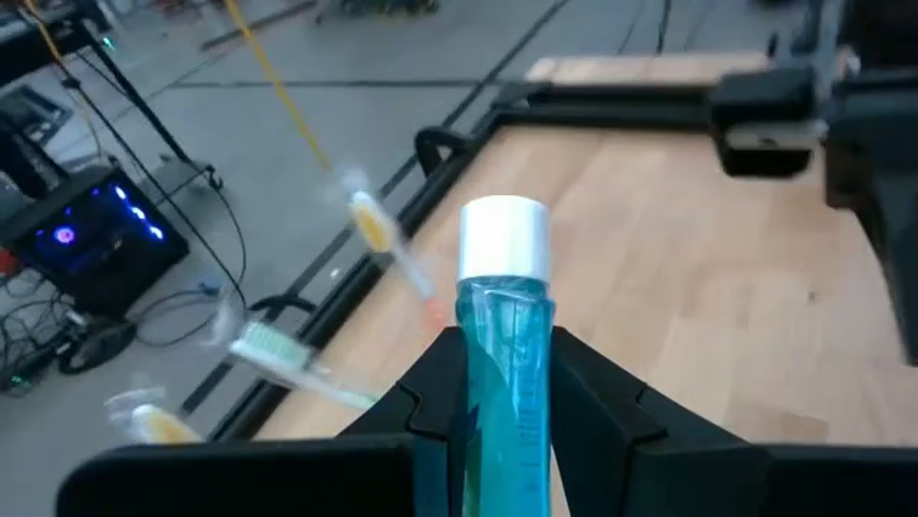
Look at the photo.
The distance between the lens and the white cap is 10.0 cm.
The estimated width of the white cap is 2.0 cm.
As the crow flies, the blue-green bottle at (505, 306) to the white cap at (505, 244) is 1.3 cm.
